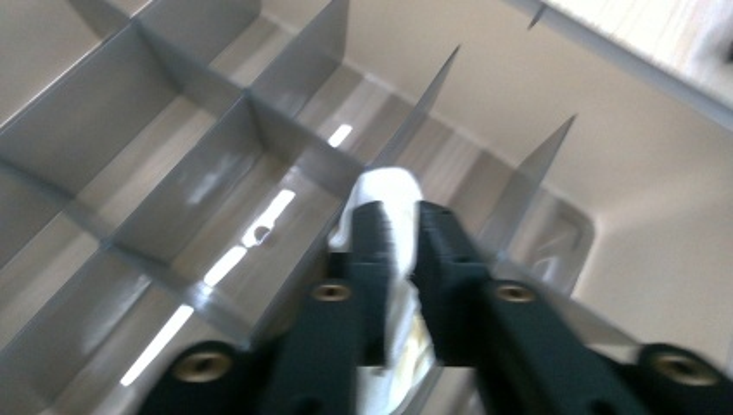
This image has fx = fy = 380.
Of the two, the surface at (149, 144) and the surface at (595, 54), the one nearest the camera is the surface at (595, 54).
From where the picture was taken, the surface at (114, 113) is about 0.17 m away.
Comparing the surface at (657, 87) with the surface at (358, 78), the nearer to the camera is the surface at (657, 87).
